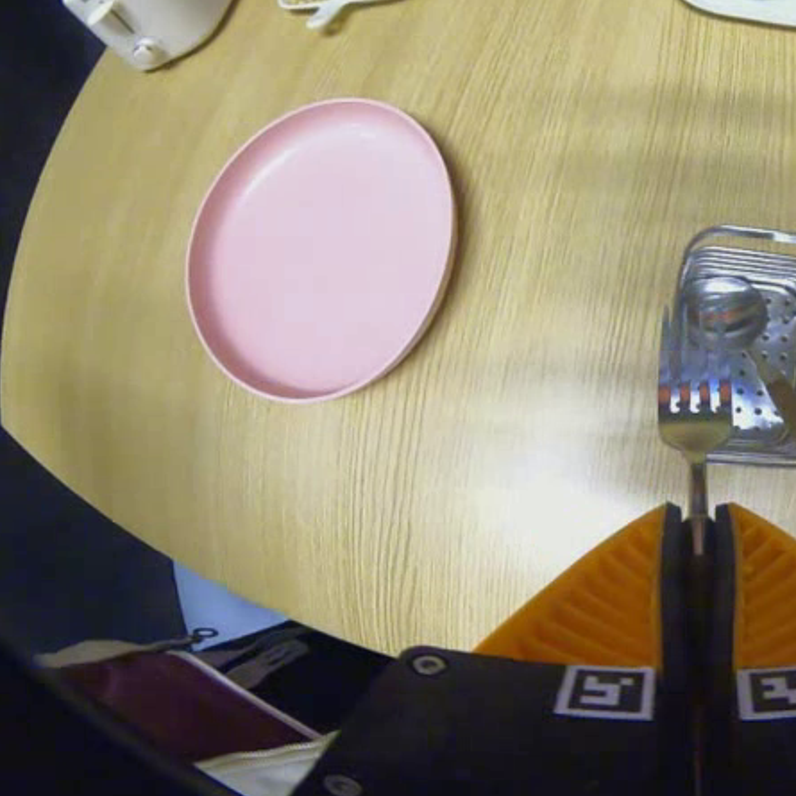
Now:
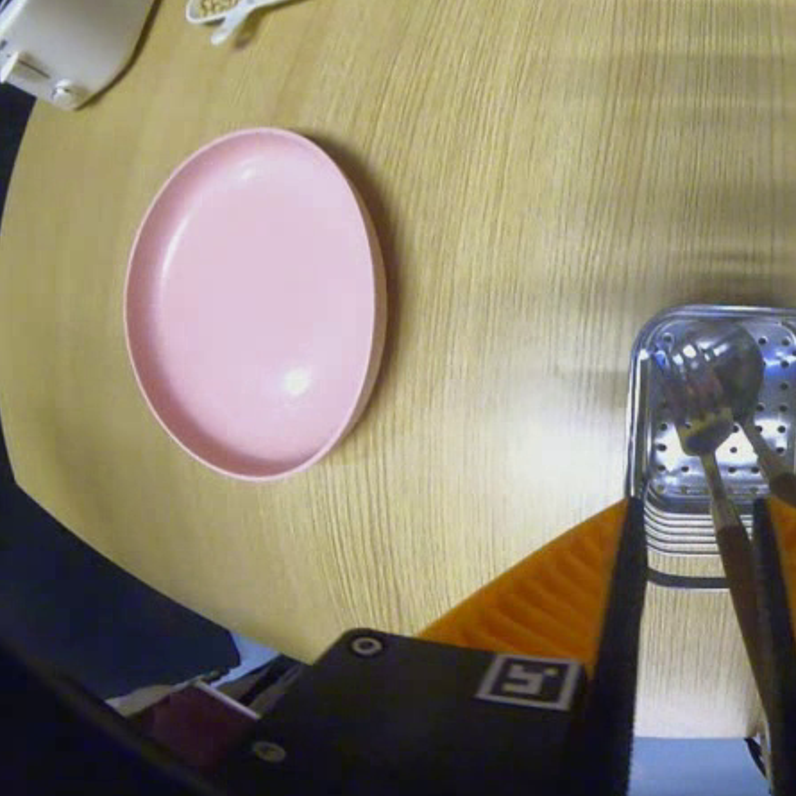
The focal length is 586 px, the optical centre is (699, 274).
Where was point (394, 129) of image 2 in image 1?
[472, 116]
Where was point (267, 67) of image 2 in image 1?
[355, 54]
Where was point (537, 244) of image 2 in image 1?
[586, 218]
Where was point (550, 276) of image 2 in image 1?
[592, 249]
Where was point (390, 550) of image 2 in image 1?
[412, 483]
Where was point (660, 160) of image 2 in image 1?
[692, 160]
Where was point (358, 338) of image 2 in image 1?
[426, 281]
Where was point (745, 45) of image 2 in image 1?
[765, 77]
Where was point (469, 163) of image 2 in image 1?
[534, 151]
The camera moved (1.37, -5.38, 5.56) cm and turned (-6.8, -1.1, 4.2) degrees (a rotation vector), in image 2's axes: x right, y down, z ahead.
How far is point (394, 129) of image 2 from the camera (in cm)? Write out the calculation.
Same point in image 1: (472, 116)
Lens distortion: too large to triangulate
Depth by eye ≈ 27.1 cm
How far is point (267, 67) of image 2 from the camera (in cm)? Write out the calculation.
Same point in image 1: (355, 54)
Lens distortion: too large to triangulate
Depth by eye ≈ 27.4 cm
